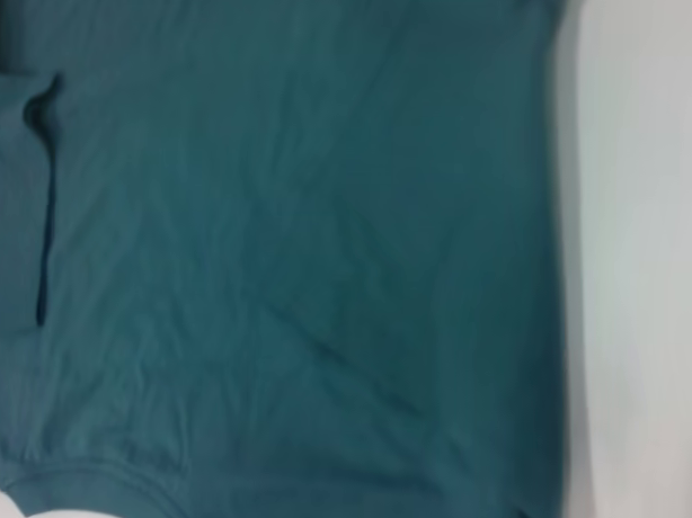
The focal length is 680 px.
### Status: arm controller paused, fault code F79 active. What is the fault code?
The fault code is F79.

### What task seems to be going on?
A teal shirt seems to be being folded or laid flat on a pale surface.

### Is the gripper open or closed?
No gripper is visible

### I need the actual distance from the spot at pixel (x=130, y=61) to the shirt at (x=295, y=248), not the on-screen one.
19.3 cm

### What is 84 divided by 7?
84 divided by 7 is 12.

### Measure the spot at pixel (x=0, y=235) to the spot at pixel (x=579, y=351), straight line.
39.9 cm

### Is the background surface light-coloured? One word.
Yes

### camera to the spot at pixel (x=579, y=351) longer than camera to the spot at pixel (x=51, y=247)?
Nope

